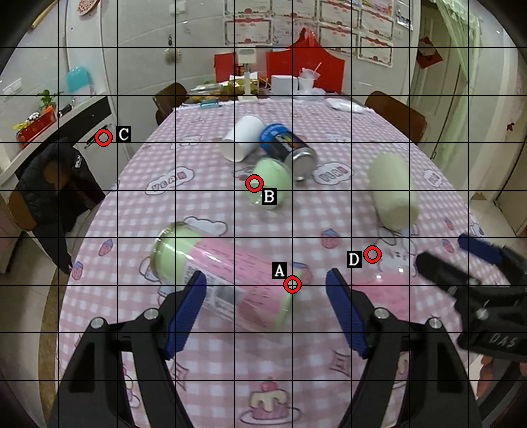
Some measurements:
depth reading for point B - 25.5cm
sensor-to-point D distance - 23.5cm
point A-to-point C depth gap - 77.2cm
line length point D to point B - 17.8cm
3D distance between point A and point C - 144.2cm
